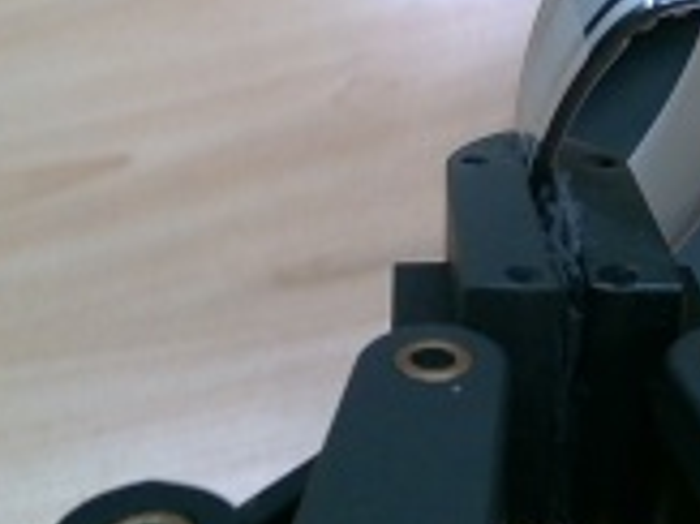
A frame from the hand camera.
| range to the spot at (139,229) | 27 centimeters |
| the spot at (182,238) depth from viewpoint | 27 centimeters |
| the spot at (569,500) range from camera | 9 centimeters |
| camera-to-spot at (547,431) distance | 9 centimeters |
